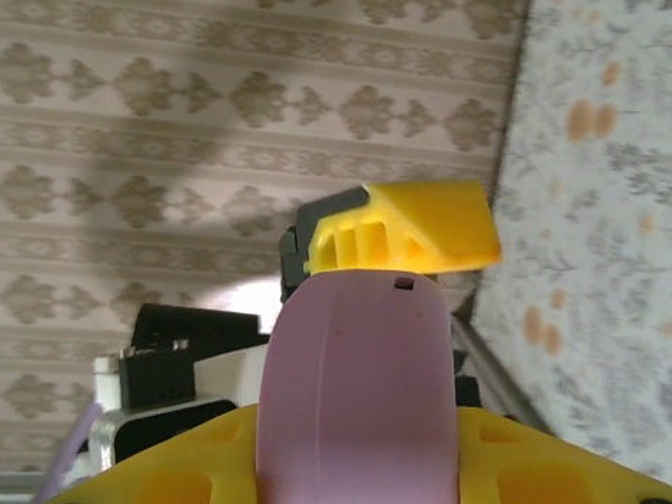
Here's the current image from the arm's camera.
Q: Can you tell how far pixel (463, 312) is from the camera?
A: 29.9 inches
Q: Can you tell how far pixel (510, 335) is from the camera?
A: 24.0 inches
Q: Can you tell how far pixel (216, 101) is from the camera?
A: 26.8 inches
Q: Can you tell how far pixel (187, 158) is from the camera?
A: 27.5 inches
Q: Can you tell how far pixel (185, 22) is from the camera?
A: 25.5 inches
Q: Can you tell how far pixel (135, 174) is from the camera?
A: 27.5 inches
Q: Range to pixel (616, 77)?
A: 17.5 inches
